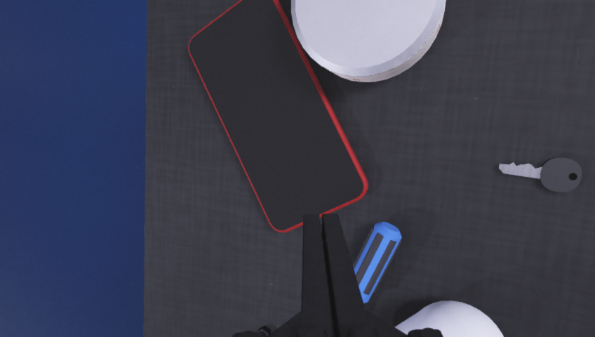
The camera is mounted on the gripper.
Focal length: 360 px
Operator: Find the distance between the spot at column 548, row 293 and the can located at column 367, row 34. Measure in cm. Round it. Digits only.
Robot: 18
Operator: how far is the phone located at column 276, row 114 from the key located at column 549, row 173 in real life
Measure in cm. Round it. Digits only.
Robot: 17
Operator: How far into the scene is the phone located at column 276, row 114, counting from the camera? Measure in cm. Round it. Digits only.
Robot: 25
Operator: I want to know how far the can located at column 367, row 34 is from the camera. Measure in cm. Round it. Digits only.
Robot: 20
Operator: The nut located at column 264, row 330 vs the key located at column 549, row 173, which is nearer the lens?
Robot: key
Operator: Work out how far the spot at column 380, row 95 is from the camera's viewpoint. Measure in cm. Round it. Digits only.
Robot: 23
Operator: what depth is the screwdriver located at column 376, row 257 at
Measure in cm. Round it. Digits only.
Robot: 22
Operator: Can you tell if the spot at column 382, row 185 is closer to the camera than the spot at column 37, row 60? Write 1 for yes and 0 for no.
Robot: 1
